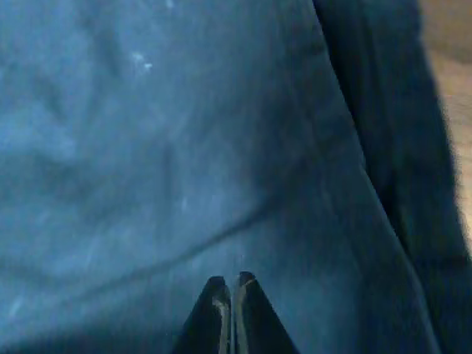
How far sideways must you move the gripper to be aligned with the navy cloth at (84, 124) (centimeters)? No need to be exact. Centering the tool tip on the navy cloth at (84, 124) calls for a sideways translation of 6 centimeters left.
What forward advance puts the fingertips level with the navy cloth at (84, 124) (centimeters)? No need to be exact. The approach-axis offset between the TCP and the navy cloth at (84, 124) is 8 centimeters.
